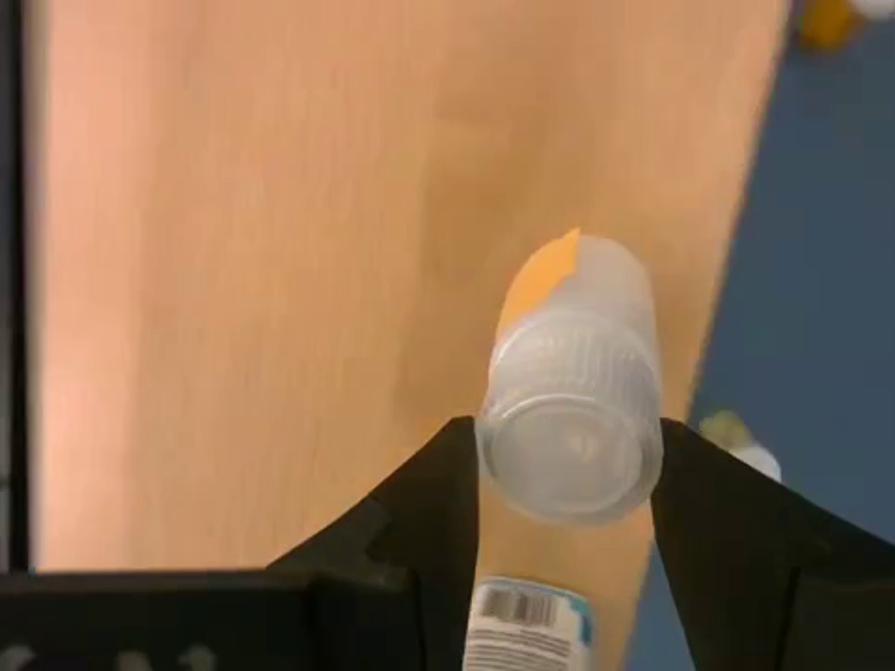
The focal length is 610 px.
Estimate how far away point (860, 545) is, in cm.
6.3
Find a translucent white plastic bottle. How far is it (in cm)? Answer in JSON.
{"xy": [569, 437], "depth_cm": 10.1}
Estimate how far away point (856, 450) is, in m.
0.301
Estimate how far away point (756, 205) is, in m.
0.285
